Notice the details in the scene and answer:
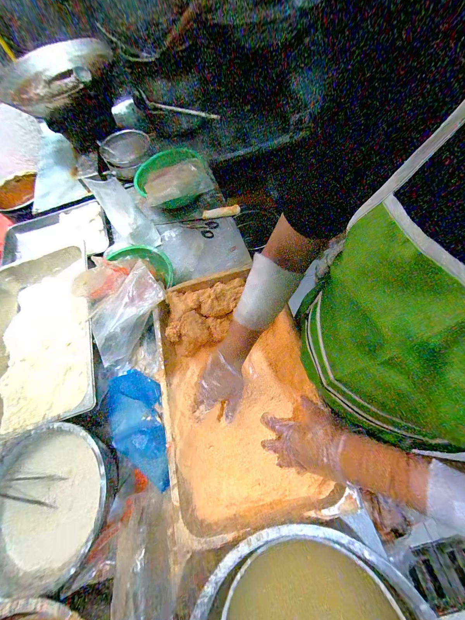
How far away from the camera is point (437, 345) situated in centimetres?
24.0

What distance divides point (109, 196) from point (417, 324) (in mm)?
931

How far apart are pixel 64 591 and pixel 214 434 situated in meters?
0.334

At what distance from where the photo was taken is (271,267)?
1.346ft

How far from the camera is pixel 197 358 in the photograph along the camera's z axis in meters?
0.612

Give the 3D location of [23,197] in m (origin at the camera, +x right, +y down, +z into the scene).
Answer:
(-1.407, -0.756, 1.541)

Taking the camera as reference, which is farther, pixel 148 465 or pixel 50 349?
pixel 50 349

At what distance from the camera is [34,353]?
73.5 cm

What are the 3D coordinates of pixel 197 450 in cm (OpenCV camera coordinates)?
(-8.0, 31.6, 51.6)

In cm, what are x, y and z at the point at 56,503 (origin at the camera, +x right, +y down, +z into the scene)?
(-37.9, 41.8, 49.4)

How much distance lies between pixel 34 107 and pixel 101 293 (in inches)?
39.32

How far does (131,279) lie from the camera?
56.4 cm

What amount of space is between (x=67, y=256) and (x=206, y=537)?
0.923 meters

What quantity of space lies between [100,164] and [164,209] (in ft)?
1.433

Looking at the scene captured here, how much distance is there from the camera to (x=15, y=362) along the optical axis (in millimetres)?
711

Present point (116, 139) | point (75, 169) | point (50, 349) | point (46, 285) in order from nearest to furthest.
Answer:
1. point (50, 349)
2. point (46, 285)
3. point (116, 139)
4. point (75, 169)

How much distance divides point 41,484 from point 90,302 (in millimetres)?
421

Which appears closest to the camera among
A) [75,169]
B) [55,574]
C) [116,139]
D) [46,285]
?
[55,574]

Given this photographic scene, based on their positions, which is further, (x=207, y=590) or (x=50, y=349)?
(x=50, y=349)

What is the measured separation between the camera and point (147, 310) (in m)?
0.552

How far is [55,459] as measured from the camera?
1.721 ft

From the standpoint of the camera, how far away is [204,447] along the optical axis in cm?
52.1

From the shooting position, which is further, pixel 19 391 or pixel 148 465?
pixel 19 391
